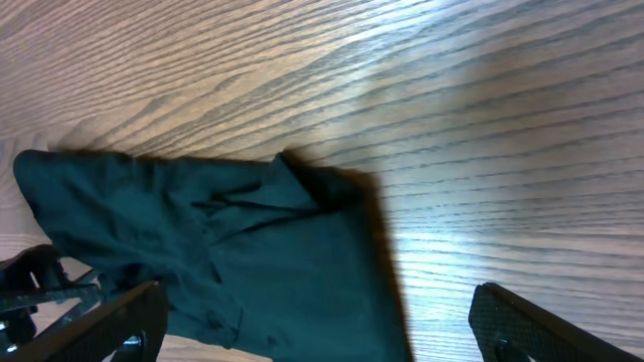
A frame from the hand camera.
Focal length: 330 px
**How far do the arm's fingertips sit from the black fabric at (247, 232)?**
5.7 in

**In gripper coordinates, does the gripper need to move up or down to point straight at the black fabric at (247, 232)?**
down

